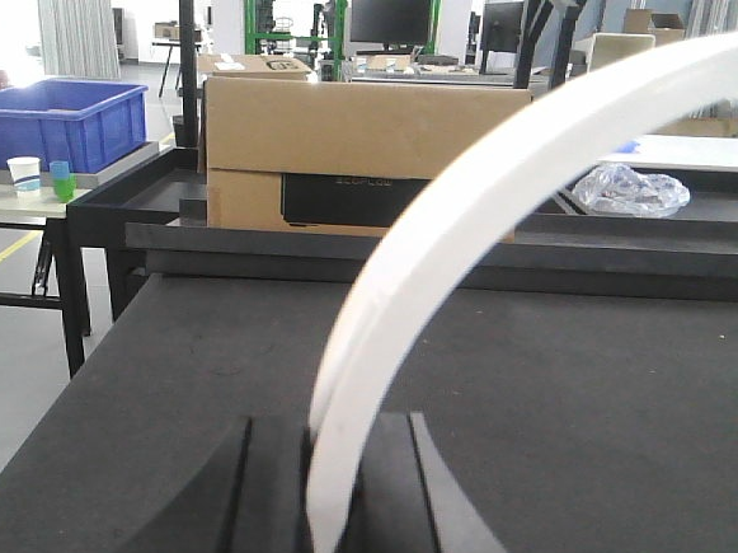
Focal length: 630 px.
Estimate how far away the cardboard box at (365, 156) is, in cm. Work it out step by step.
True span: about 21.6 cm
Opposite edges: (363, 235), (368, 85)
Apparent span = sqrt((368 - 363)^2 + (235 - 85)^2) = 150 px
Distance = focal length * true span / apparent span = 630 * 21.6 / 150 = 90.7 cm
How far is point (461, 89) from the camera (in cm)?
87.6
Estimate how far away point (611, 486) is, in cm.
56.9
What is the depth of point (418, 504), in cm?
8.2
